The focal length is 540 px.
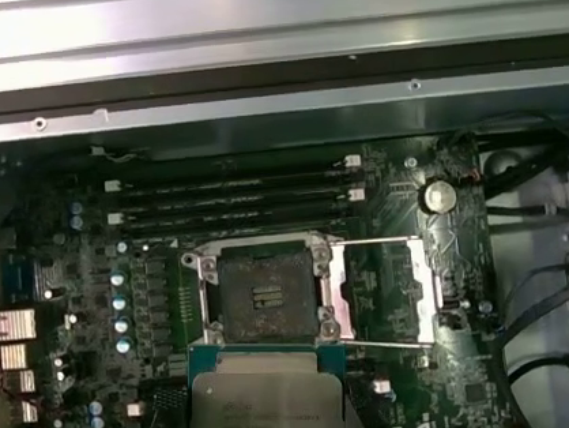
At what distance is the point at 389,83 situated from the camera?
198 millimetres

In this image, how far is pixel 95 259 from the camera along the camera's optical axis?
33.3 cm

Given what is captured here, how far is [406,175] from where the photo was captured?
350mm

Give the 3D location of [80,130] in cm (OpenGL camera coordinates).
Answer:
(-7.4, 3.1, -19.0)

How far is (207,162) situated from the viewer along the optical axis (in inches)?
13.38

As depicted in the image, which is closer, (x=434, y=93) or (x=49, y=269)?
(x=434, y=93)

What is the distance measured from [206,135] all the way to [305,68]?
0.105 metres

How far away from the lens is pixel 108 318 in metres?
0.332

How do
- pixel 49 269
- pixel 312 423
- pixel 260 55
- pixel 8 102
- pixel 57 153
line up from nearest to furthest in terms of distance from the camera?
pixel 312 423
pixel 8 102
pixel 57 153
pixel 49 269
pixel 260 55

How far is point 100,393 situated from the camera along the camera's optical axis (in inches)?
12.99

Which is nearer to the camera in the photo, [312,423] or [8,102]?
[312,423]

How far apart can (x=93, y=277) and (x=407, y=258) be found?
198 millimetres

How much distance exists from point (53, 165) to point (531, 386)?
33.0cm

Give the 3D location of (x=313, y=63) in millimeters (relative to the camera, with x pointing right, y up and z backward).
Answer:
(10, 54, -195)

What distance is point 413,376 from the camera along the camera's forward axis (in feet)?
1.135

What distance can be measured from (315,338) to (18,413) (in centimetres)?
18.5

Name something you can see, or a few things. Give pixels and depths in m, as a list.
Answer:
- cpu cover [389, 289]: 0.347 m

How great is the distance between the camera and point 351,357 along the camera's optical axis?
34.3 cm
